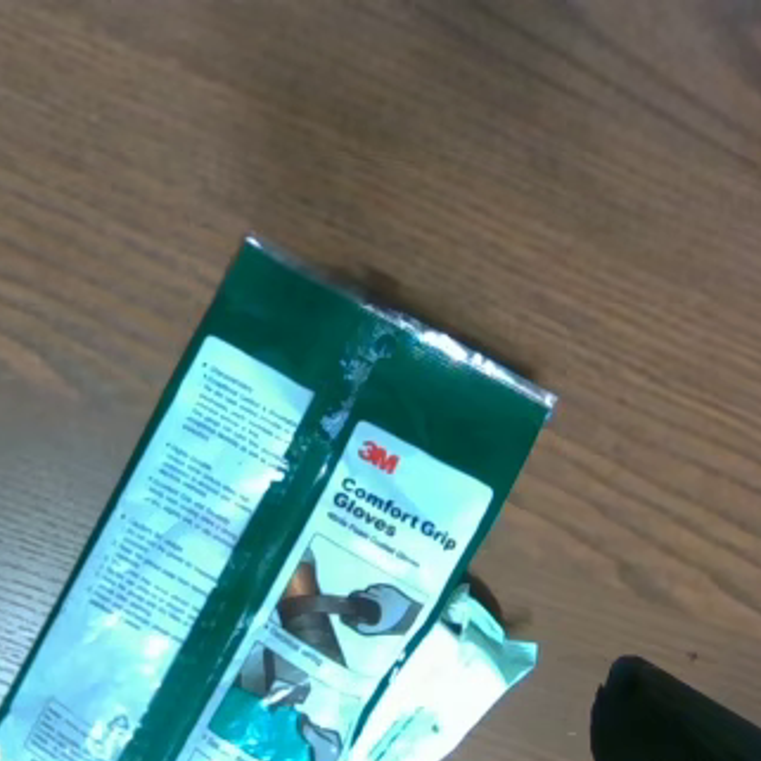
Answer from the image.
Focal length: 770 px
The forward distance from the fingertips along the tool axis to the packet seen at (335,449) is 194 millimetres.
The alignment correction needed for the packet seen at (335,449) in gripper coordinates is 26 millimetres to the right and 67 millimetres down.
